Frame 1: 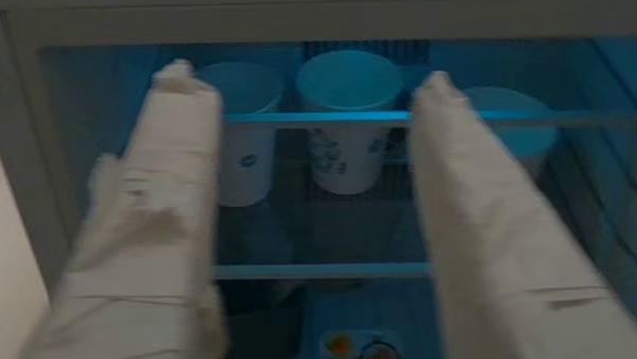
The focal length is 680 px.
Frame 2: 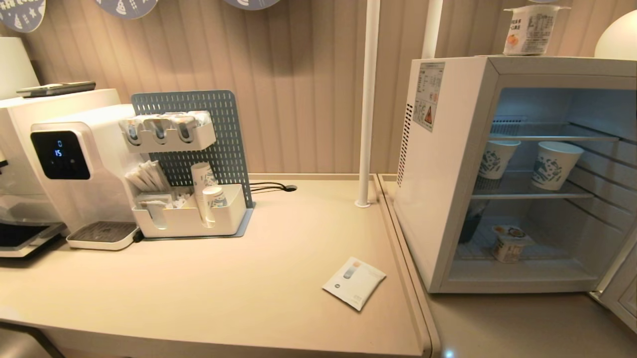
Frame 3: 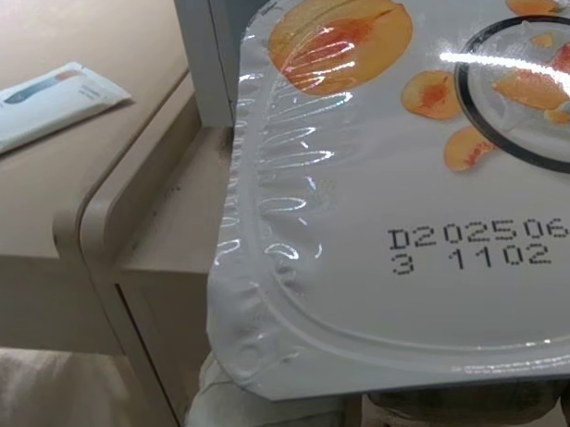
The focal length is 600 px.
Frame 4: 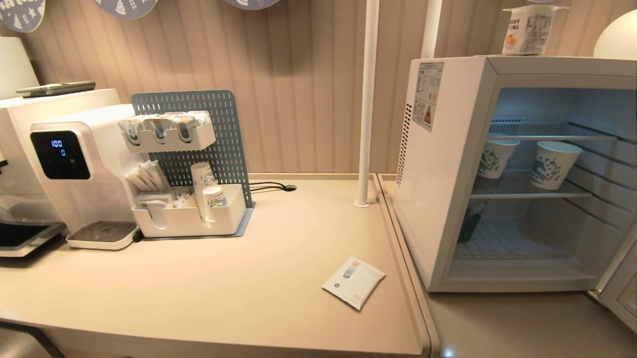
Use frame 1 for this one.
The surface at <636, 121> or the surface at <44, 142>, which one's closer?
the surface at <44, 142>
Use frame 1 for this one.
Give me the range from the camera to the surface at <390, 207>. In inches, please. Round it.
around 20 inches
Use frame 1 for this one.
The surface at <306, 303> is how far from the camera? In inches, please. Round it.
around 23 inches
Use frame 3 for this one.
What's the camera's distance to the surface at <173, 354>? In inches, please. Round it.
around 16 inches
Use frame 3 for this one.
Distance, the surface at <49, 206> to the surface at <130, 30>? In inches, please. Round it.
around 10 inches
